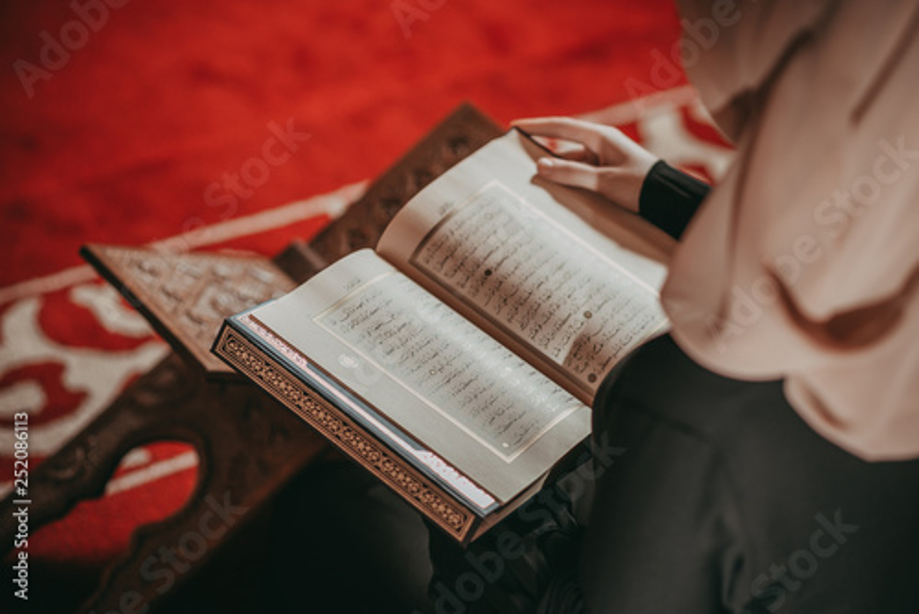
**Question:** Tell me how far into the scene the open book sits, measured from the camera.
**Answer:** 37.5 in

**Question:** Measure how far the open book at x=464, y=337 and the spot at x=13, y=423 are from each other.
**Answer:** 25.1 in

**Question:** Which one is more distant from the lens: the spot at x=783, y=186 or the spot at x=535, y=339?
**Answer:** the spot at x=535, y=339

